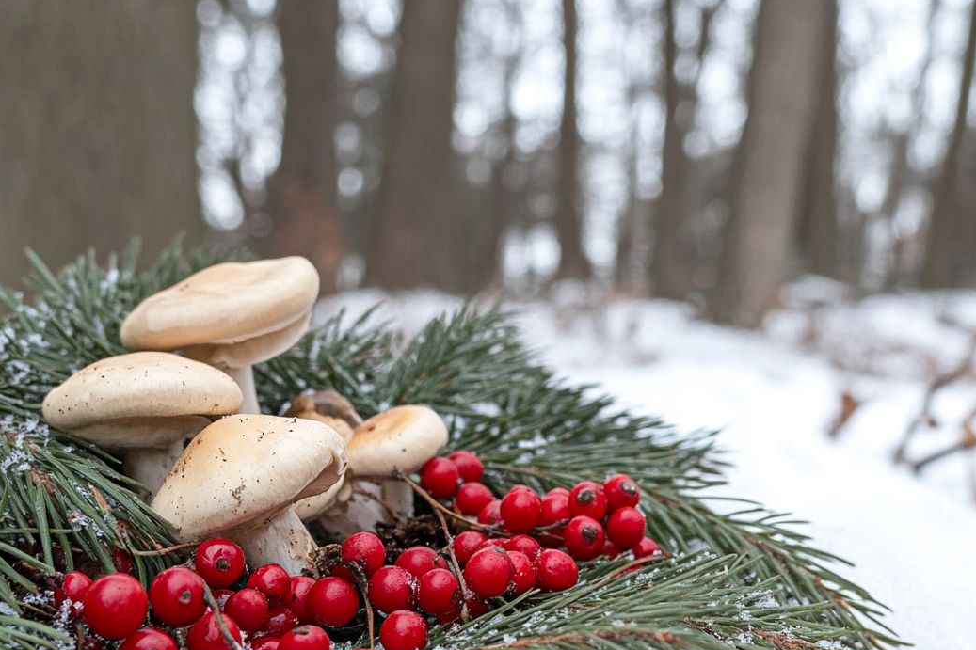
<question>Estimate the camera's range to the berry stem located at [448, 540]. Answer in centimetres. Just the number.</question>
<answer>30</answer>
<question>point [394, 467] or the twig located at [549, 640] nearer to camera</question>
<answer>twig located at [549, 640]</answer>
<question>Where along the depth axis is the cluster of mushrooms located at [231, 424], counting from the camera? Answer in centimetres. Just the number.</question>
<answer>28</answer>
